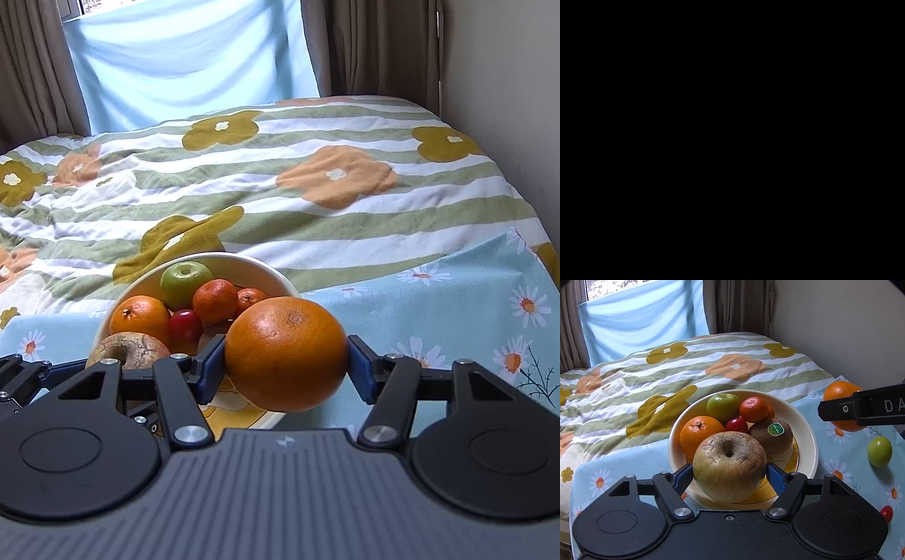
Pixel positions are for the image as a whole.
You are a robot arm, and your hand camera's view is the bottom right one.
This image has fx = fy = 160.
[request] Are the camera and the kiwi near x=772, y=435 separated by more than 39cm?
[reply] Nope.
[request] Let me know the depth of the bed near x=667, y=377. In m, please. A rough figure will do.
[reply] Roughly 0.69m.
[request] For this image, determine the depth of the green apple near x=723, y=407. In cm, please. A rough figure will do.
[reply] Roughly 22cm.
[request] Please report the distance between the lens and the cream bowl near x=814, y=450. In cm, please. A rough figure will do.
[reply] Roughly 19cm.
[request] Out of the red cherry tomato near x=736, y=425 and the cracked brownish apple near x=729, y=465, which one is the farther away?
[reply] The red cherry tomato.
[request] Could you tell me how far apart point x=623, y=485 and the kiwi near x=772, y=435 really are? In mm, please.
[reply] Roughly 172mm.
